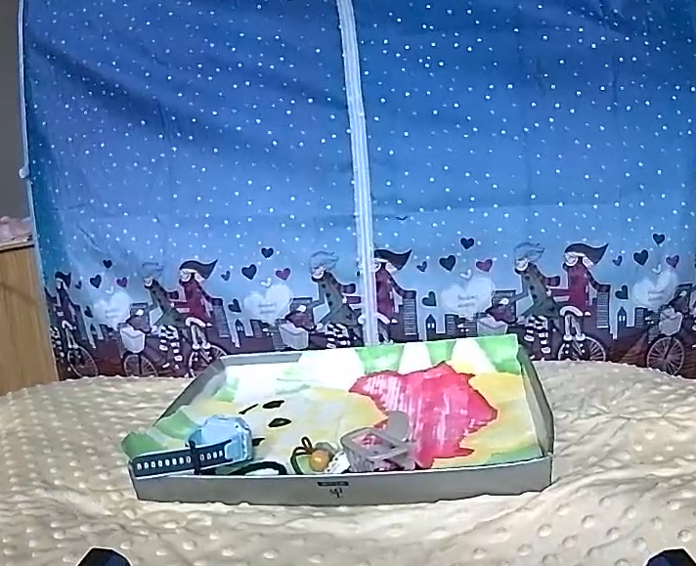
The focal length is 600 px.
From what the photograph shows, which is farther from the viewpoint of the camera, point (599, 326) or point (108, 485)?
point (599, 326)

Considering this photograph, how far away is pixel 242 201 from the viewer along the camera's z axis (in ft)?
3.797

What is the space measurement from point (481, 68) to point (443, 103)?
0.323ft

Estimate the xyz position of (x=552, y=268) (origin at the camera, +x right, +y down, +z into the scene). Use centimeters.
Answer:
(37.3, -3.4, 105.9)

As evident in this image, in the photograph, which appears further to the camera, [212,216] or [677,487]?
[212,216]

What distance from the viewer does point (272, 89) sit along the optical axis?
1.133 m

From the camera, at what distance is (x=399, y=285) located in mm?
1111

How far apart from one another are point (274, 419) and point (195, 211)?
0.694 meters

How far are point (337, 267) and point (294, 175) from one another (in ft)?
0.641

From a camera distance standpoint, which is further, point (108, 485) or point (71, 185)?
point (71, 185)

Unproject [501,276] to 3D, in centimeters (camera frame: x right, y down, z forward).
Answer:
(28.0, -1.6, 107.7)

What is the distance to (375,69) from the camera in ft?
3.591

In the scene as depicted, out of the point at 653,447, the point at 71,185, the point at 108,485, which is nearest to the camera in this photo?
the point at 653,447

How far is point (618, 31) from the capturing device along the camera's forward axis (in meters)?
0.992

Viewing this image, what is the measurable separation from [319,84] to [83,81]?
54.3 cm

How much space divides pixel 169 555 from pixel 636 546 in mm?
311

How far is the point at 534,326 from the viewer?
1072 millimetres

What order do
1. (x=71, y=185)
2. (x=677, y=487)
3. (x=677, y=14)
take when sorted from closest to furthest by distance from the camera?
1. (x=677, y=487)
2. (x=677, y=14)
3. (x=71, y=185)

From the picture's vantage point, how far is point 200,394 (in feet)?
2.081

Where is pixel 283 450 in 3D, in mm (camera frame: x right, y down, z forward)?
(-58, 148, 522)

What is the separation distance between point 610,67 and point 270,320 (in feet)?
2.671

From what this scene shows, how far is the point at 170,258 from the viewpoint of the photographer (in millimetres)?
1194

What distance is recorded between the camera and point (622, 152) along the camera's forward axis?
102.2cm
